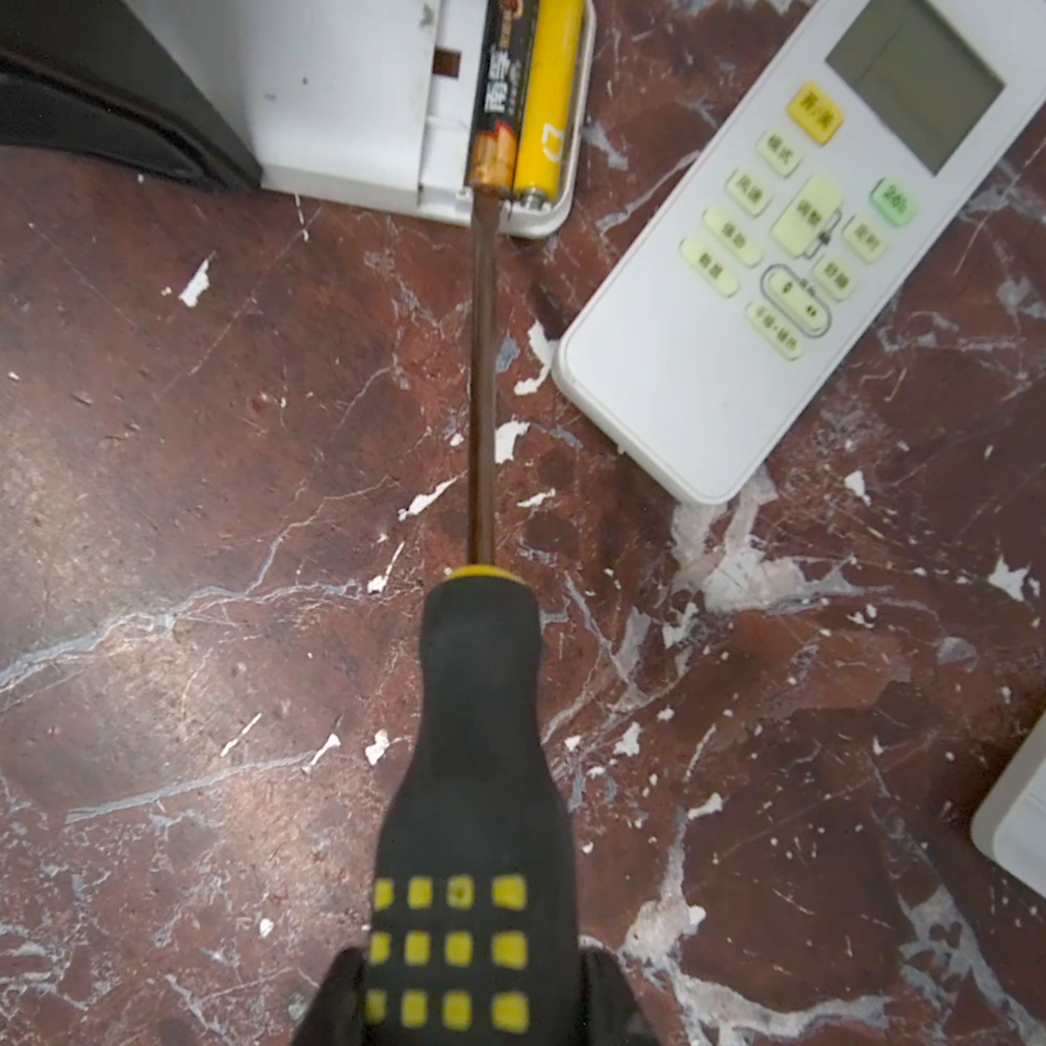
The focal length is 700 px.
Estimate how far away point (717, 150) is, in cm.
16.1
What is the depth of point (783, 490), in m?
0.186
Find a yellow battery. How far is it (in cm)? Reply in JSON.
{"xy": [563, 0], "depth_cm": 15.7}
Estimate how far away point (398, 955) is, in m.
0.071
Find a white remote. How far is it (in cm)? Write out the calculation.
Location: (910, 78)
Opposite edges: (718, 130), (905, 275)
Size in the image = sqrt((905 - 718)^2 + (275 - 130)^2) = 237 px
True size ≈ 5.4 cm
Depth = focal length * true size / size in the image = 700 * 5.4 / 237 = 15.9 cm
